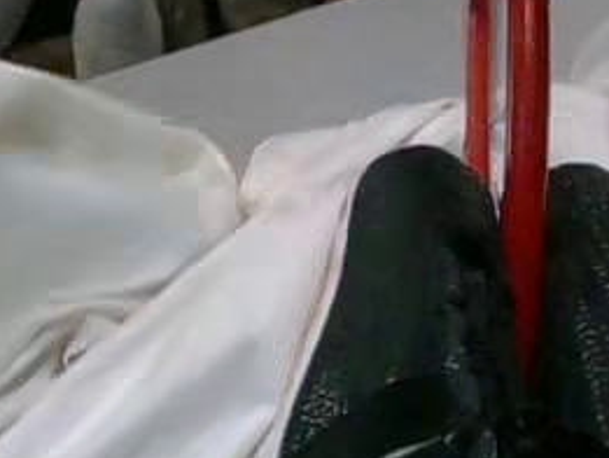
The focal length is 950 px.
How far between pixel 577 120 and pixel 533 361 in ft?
0.972

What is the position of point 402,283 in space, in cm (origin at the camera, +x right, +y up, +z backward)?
(0.7, -0.4, -6.9)

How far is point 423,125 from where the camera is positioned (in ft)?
1.396

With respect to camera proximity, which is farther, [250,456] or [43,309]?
[43,309]

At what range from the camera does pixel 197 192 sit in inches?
14.86

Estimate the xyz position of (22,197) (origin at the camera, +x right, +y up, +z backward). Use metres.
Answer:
(-0.102, 0.012, -0.361)

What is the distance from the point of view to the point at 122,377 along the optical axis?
0.309 m

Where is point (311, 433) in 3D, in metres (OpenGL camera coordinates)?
(0.001, -0.013, -0.065)

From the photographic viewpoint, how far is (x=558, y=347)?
6.9 cm

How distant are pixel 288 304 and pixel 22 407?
8.9 centimetres

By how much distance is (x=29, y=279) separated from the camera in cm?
36.5

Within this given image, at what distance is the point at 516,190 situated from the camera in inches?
3.03

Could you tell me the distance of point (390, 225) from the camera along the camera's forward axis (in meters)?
0.075

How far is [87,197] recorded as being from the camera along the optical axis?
364mm

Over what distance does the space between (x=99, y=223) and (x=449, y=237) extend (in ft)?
0.996

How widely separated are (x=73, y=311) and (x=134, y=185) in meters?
0.051

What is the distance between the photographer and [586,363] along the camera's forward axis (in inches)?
2.59

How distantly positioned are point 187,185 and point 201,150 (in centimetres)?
2.6

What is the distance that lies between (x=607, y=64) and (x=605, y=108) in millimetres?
64
